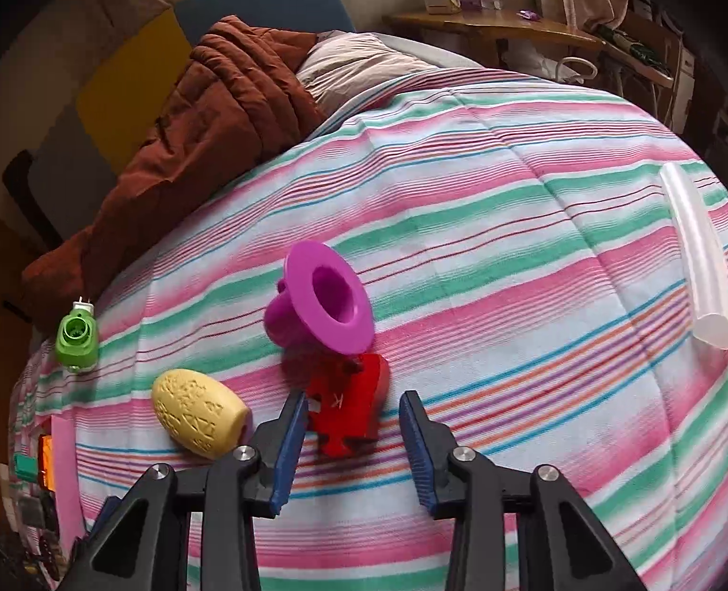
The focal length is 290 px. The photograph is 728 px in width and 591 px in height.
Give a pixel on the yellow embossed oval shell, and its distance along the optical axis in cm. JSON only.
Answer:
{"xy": [195, 419], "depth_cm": 11.7}

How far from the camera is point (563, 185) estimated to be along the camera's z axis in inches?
6.25

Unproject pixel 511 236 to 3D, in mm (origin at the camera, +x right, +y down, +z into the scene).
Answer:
(85, -35, 151)

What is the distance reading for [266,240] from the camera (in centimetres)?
19.6

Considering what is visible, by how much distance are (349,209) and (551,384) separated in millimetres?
157

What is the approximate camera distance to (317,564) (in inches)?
3.60

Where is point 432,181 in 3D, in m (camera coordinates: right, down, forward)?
(0.046, -0.077, 0.183)

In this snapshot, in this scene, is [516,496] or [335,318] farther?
[335,318]

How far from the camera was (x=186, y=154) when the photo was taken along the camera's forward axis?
23.3cm

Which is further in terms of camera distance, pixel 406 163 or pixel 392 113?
pixel 392 113

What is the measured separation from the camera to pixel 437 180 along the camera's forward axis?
183 millimetres

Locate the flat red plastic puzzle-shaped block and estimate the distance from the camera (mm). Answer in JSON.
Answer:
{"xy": [350, 407], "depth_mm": 113}

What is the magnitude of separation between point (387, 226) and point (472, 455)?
137mm

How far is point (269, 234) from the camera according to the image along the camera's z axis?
0.198m

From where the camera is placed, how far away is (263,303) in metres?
0.171

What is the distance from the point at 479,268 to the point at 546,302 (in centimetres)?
4.1

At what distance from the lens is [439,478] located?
67 millimetres

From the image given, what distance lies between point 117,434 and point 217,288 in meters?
0.152

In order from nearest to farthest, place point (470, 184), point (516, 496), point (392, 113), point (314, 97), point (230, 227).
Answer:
point (516, 496), point (470, 184), point (230, 227), point (392, 113), point (314, 97)
